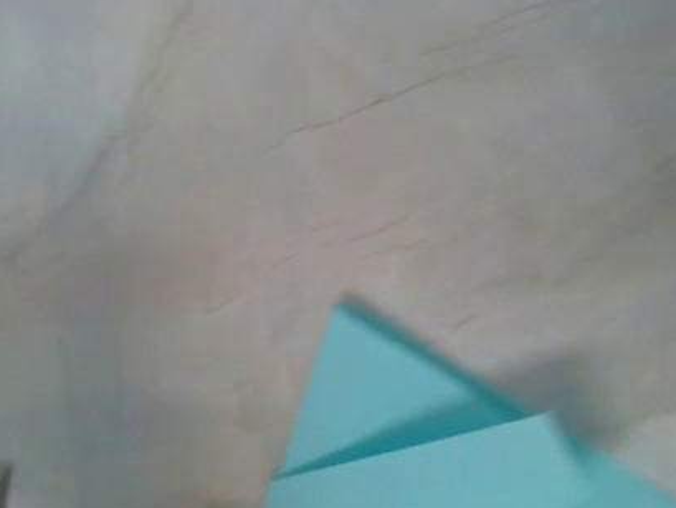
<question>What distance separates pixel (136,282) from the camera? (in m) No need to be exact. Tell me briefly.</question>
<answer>The camera is 0.23 m from pixel (136,282).</answer>
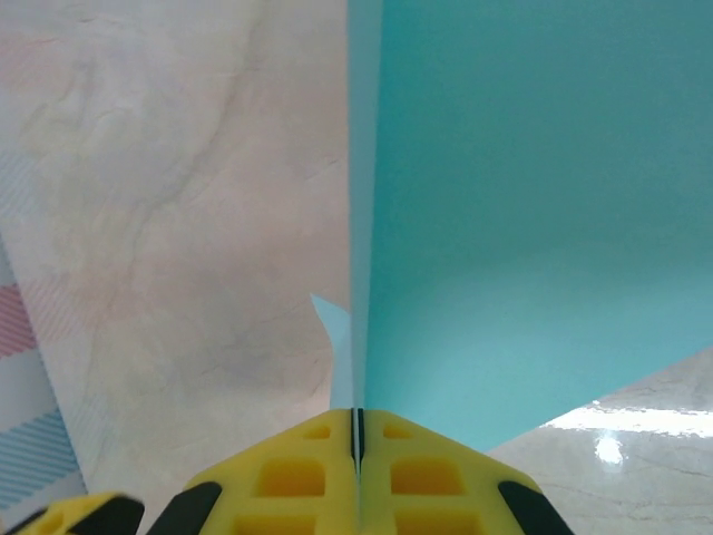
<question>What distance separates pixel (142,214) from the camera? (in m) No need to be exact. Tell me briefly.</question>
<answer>The camera is 0.32 m from pixel (142,214).</answer>
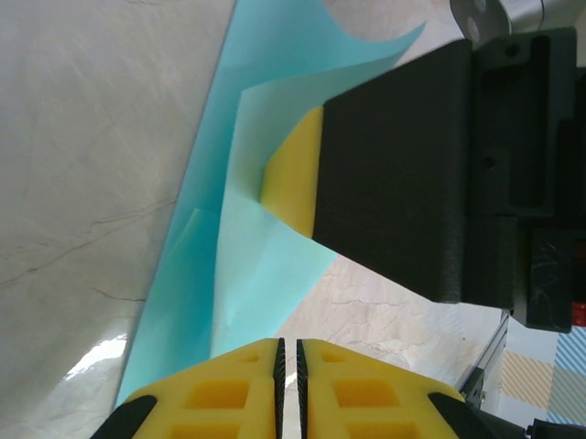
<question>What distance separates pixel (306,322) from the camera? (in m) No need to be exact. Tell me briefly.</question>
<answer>The camera is 0.17 m from pixel (306,322).</answer>
